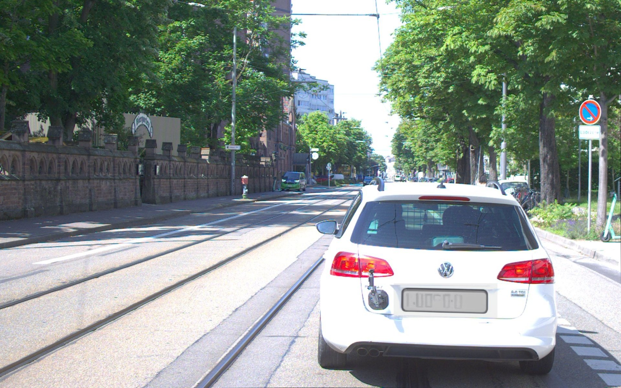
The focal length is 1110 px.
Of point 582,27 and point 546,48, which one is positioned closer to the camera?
point 582,27

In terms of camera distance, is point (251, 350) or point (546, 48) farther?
point (546, 48)

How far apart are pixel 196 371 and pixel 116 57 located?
125ft

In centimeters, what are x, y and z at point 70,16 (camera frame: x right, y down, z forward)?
(-986, -711, 4580)

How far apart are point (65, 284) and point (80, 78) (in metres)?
33.8

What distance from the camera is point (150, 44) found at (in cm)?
4440

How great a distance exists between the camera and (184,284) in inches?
606

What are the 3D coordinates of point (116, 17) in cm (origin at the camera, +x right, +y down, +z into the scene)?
(-794, -708, 4576)

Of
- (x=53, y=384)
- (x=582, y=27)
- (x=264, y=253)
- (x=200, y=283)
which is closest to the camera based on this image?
(x=53, y=384)

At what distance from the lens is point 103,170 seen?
4003cm

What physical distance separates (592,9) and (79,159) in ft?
61.5

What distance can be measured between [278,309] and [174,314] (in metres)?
1.40

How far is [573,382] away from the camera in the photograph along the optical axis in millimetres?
7914

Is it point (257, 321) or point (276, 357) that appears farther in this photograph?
point (257, 321)

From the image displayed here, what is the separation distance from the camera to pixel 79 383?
8020 mm

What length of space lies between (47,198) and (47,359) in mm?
25538

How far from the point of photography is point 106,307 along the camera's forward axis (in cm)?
1251

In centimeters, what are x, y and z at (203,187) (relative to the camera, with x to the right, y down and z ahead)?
(-565, -13, 5974)

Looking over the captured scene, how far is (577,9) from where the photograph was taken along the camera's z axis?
2626 centimetres

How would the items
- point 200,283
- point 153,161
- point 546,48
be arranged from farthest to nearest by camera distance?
point 153,161
point 546,48
point 200,283

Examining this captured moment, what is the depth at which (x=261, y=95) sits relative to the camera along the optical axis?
7704 cm

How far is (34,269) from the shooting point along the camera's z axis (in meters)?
17.2

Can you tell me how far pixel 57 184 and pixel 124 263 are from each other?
16943 millimetres
